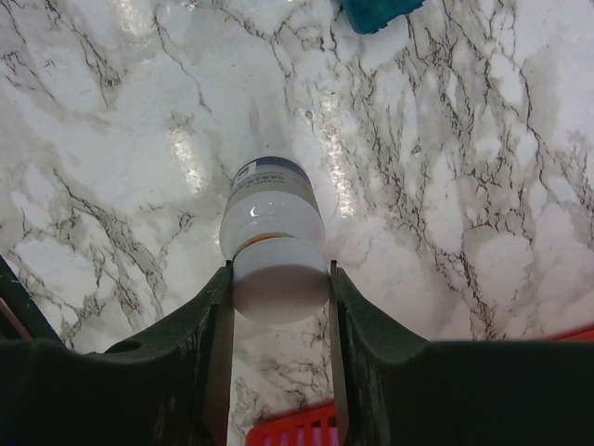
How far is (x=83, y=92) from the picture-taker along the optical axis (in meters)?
0.195

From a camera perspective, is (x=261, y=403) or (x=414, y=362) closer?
(x=414, y=362)

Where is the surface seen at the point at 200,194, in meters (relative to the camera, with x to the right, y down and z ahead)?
(-0.061, -0.019, 0.226)

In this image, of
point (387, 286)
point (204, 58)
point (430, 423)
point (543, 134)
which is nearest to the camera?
point (430, 423)

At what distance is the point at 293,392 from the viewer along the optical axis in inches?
12.31

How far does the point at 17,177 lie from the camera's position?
212 millimetres

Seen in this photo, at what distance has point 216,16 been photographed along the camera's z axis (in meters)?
0.184

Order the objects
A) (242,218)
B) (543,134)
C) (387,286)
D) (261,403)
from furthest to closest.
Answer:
(261,403) > (387,286) > (543,134) > (242,218)

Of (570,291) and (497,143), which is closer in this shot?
(497,143)

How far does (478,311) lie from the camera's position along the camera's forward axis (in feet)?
0.944

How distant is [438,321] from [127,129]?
10.22 inches

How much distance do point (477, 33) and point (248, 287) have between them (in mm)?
184

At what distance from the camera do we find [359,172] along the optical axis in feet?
0.747

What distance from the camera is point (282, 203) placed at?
6.18 inches

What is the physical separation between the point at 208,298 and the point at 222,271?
1.14 inches

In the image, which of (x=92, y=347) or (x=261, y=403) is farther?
(x=261, y=403)

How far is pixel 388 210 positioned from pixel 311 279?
12.4cm

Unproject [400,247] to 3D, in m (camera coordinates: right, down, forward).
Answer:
(0.071, 0.016, 0.255)

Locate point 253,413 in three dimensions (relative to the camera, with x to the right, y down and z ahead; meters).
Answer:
(-0.040, 0.166, 0.320)

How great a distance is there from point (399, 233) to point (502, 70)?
115 millimetres

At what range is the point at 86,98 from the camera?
0.196m

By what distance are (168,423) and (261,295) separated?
0.240ft

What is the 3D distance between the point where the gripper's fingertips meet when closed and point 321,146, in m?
0.098

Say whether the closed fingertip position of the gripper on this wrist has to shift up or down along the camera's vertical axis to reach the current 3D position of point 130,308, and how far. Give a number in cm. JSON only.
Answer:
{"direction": "down", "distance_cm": 4.0}

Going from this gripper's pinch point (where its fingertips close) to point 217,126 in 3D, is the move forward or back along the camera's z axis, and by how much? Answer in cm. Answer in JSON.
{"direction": "forward", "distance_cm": 6.0}

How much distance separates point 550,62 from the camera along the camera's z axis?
207 millimetres

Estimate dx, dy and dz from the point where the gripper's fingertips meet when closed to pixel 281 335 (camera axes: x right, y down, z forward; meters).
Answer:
(-0.008, 0.066, 0.134)
